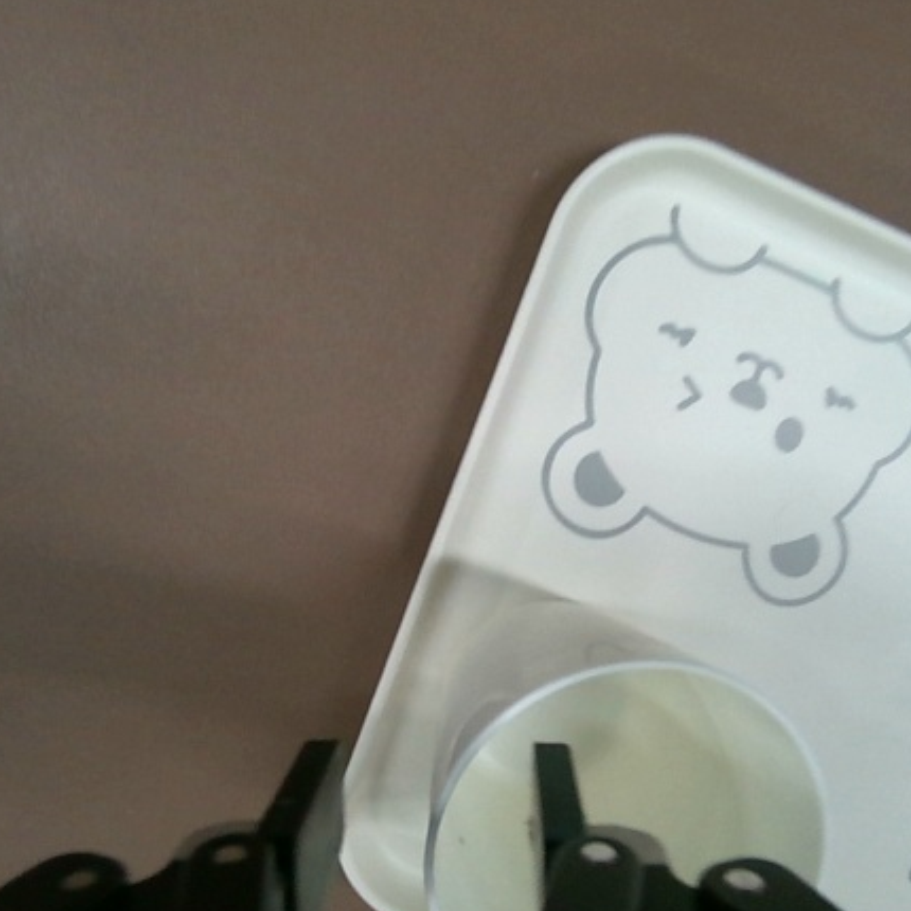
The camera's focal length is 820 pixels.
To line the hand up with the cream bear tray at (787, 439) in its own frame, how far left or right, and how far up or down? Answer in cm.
The gripper should go 9.4 cm right and 7.5 cm up.
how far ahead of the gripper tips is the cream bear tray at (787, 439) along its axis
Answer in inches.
Looks like 2.7 in.
